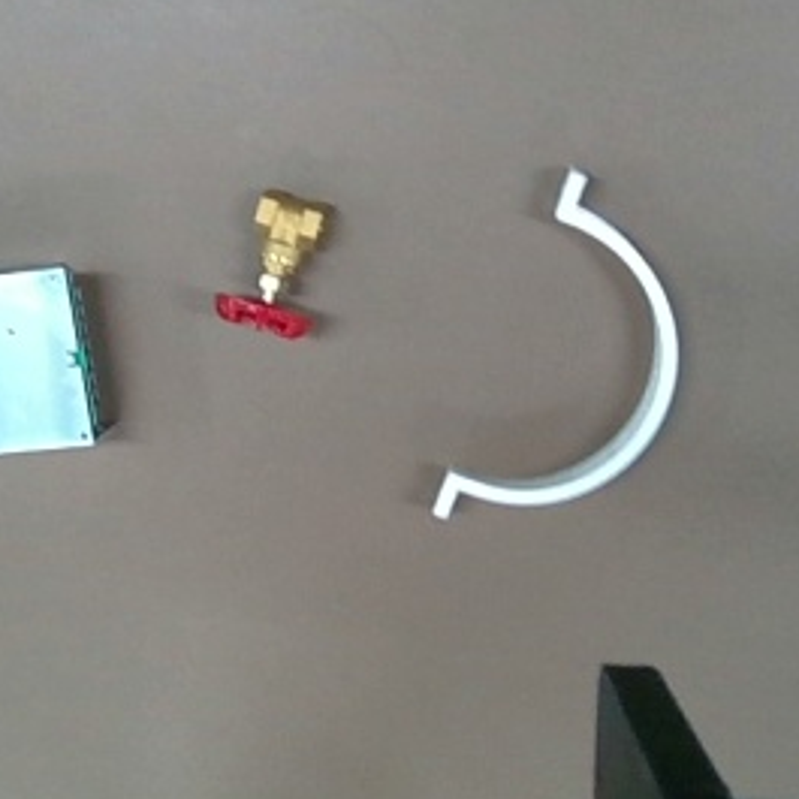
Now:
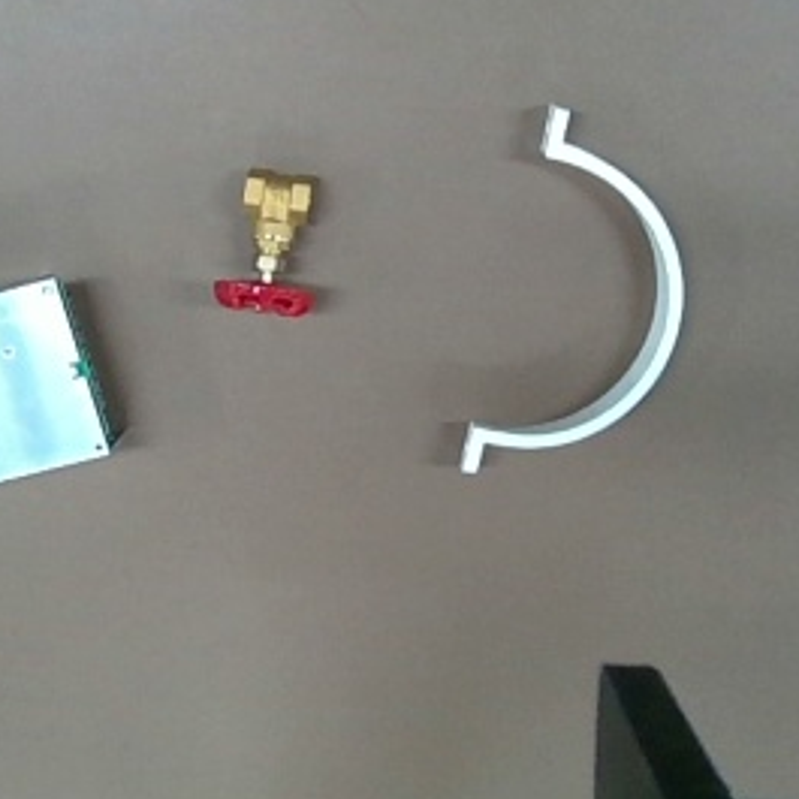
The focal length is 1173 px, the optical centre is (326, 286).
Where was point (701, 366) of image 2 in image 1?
[687, 447]
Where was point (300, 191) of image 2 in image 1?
[311, 217]
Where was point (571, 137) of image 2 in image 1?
[586, 202]
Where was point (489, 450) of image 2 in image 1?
[463, 498]
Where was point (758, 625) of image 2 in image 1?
[710, 714]
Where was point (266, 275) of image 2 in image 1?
[268, 295]
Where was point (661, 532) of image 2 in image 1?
[625, 605]
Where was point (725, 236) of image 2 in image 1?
[728, 321]
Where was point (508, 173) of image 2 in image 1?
[520, 228]
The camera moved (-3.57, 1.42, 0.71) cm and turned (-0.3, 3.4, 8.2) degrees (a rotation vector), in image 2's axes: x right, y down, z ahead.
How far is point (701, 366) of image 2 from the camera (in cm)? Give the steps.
Match in image 1: (687, 447)
Lens distortion: small
Without the rotation = (687, 447) rotated by (0.3, -3.4, -8.2) degrees = (630, 391)
Parallax in x = 630 - 701 = -71 px
Pixels from centre = 630 - 326 = 304 px
Depth = (focal length * move right - pixels from centre * move ahead) / parallax = (1173 * (-3.57) - 304 * 0.71) / (-71) = (-4187.61 - 215.84) / (-71) = -4403.45 / (-71) = 62.0 cm
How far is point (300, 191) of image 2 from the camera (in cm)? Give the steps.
Match in image 1: (311, 217)
Lens distortion: small
Without the rotation = (311, 217) rotated by (0.3, -3.4, -8.2) degrees = (231, 218)
Parallax in x = 231 - 300 = -69 px
Pixels from centre = 231 - 326 = -95 px
Depth = (focal length * move right - pixels from centre * move ahead) / parallax = (1173 * (-3.57) - (-95) * 0.71) / (-69) = (-4187.61 - (-67.45)) / (-69) = -4120.16 / (-69) = 59.7 cm
